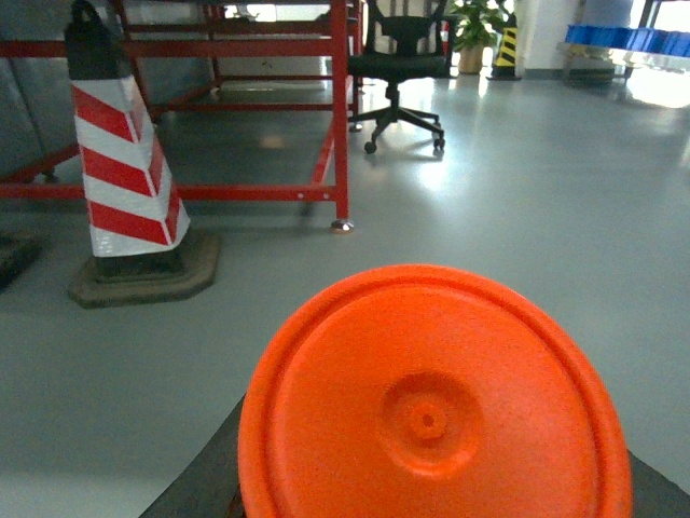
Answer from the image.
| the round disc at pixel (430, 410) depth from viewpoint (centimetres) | 6.7 |
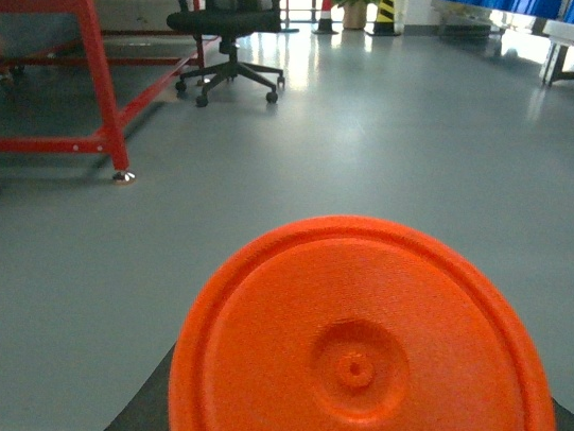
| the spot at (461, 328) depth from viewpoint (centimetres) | 6.5 |
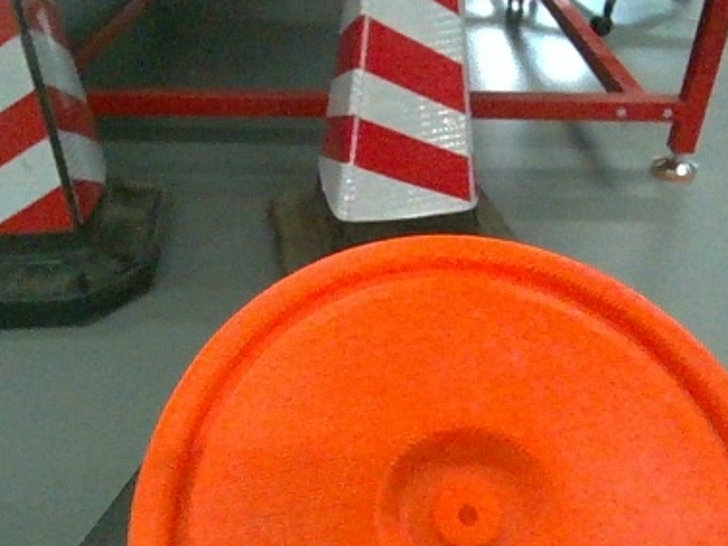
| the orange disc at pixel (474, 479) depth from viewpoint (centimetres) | 6.7 |
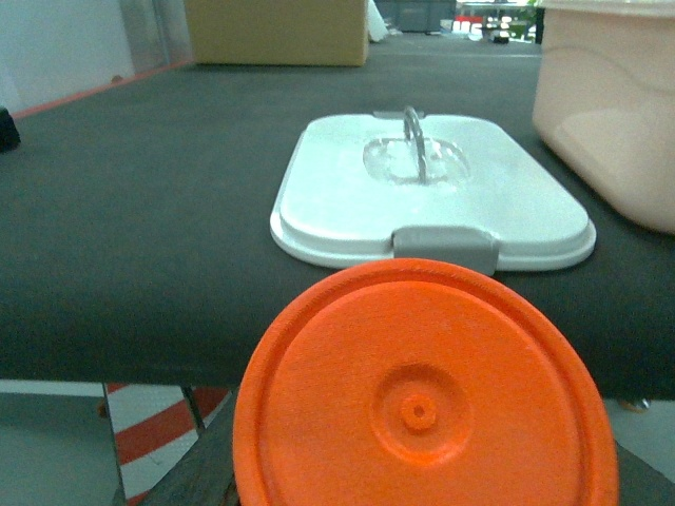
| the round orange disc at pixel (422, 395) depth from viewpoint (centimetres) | 6.4 |
